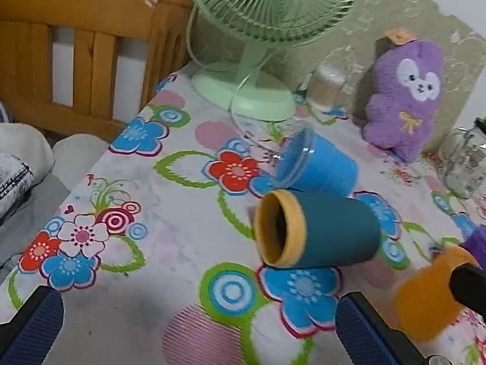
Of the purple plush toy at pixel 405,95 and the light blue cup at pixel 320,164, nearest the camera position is the light blue cup.
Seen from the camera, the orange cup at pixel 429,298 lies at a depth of 22 cm.
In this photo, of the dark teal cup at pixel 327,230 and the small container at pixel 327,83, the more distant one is the small container.
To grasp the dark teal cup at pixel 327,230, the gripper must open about 6 cm.
